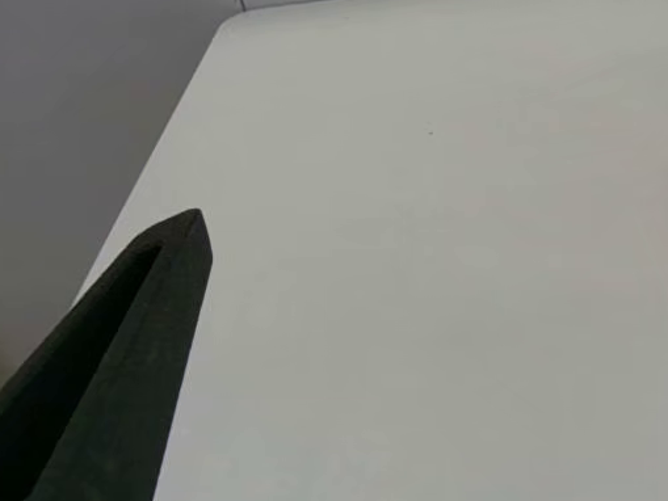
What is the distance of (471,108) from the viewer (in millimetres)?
557

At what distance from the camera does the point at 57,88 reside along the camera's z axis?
0.85 m

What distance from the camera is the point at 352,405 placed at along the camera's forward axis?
38.4cm

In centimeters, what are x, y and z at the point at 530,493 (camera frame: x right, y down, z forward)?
(7.8, 9.7, 32.6)

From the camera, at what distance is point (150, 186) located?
571mm

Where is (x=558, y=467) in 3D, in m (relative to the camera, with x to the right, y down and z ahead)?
(0.091, 0.088, 0.332)

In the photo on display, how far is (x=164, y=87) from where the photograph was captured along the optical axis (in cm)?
83.6

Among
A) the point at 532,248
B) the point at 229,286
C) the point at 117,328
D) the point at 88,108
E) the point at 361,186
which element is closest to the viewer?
the point at 117,328

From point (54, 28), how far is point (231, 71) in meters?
0.23

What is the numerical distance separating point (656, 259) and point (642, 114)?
0.14m

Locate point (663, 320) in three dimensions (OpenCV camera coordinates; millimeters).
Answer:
(154, 33, 377)

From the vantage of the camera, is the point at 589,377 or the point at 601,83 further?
the point at 601,83

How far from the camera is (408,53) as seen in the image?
2.092 ft

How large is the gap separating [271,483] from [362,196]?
0.658 feet

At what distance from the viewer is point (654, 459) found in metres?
0.32

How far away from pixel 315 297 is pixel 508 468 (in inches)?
5.93

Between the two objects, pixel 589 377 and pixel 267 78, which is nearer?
pixel 589 377

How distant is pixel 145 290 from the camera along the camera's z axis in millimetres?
104

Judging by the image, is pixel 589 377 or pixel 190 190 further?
pixel 190 190

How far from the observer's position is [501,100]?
1.832ft

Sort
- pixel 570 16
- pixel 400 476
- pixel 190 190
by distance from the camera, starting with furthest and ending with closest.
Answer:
1. pixel 570 16
2. pixel 190 190
3. pixel 400 476

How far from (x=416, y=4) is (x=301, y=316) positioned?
14.39 inches

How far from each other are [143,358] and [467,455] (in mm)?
272
